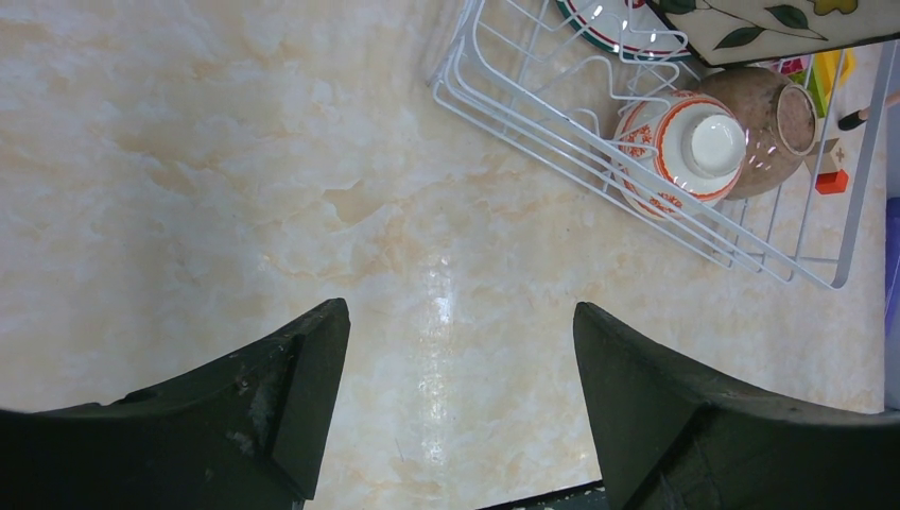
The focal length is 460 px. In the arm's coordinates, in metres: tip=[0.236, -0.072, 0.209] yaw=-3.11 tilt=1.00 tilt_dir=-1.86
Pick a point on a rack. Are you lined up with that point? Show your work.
Rack: at (523, 71)
Spot straight below the gripper: (339, 295)
Error right in the image ≈ 0.148 m
Error up in the image ≈ 0.186 m
Image right, in the arm's axes = (cos(yaw), sin(yaw)) = (cos(-3.11), sin(-3.11)) = (-1.000, -0.032)
Image up, in the arm's axes = (-sin(yaw), cos(yaw)) = (0.032, -1.000)
Move = error right × image right + error up × image up = 0.148 × (-1.000, -0.032) + 0.186 × (0.032, -1.000) = (-0.142, -0.191) m
New position = tip + move = (0.236, -0.072) + (-0.142, -0.191) = (0.094, -0.263) m
Length of the move = √((-0.142)² + (-0.191)²) = 0.238 m
Lined up (within 0.02 m)? 0.238 ≥ 0.02, so no
